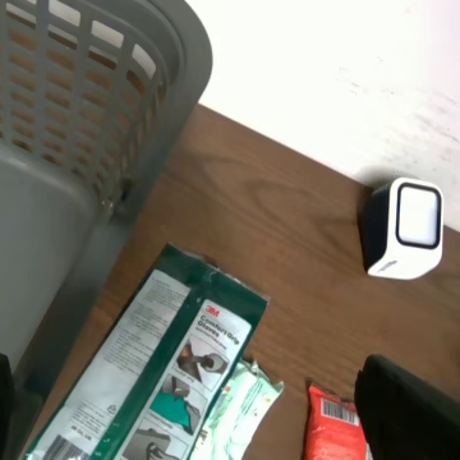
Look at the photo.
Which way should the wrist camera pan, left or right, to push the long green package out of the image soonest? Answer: Right.
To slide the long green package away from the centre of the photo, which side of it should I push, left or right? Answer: Right.
